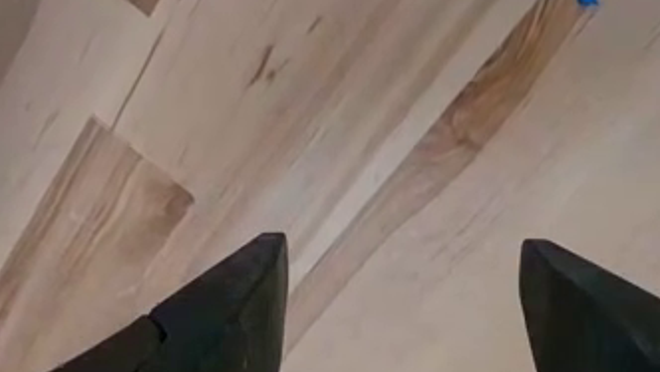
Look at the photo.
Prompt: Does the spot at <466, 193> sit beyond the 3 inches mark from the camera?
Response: Yes

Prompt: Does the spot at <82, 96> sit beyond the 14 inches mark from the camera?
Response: No

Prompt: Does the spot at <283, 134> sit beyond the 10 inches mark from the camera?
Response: No

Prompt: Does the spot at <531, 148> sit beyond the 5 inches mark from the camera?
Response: Yes

